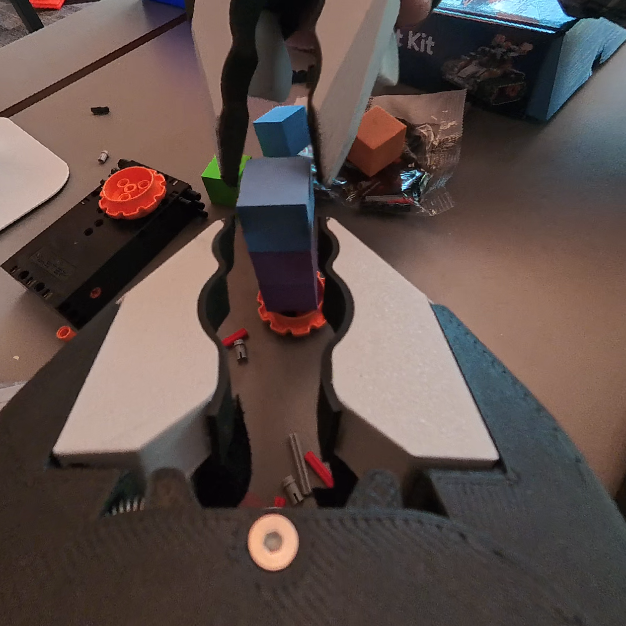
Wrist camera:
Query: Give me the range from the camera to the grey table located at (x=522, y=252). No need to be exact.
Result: 22 cm.
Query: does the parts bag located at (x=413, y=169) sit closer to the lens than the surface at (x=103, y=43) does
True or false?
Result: True.
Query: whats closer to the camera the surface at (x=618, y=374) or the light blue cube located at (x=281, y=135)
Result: The surface at (x=618, y=374).
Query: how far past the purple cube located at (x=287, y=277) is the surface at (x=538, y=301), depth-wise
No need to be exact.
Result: 4 cm.
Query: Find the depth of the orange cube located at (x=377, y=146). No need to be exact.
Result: 23 cm.
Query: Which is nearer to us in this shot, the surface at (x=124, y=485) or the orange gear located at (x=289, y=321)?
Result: The surface at (x=124, y=485).
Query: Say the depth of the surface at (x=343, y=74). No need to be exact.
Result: 12 cm.
